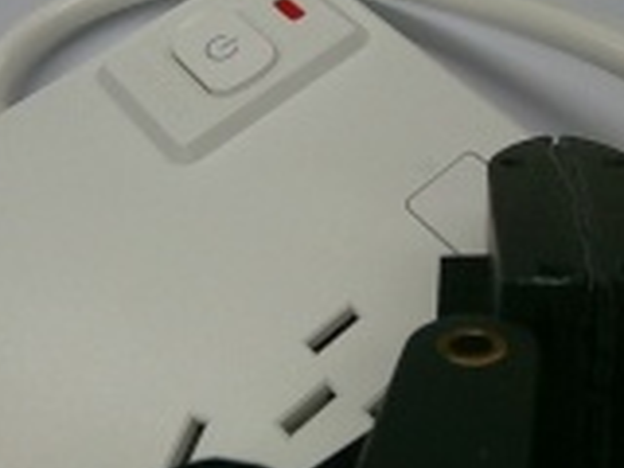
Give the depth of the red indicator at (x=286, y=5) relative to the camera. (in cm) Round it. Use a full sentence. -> From where the picture was taken, the red indicator at (x=286, y=5) is about 15 centimetres away.
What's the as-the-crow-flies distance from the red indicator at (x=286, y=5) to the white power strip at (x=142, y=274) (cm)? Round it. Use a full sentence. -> The straight-line distance between the red indicator at (x=286, y=5) and the white power strip at (x=142, y=274) is 5 centimetres.
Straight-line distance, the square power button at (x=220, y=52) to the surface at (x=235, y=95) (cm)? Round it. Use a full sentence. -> The distance from the square power button at (x=220, y=52) to the surface at (x=235, y=95) is 1 centimetre.
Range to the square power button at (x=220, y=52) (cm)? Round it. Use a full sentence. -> The distance between the lens and the square power button at (x=220, y=52) is 14 centimetres.
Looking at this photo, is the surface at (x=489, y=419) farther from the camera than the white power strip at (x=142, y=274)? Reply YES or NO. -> NO
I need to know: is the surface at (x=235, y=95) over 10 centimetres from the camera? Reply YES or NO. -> YES
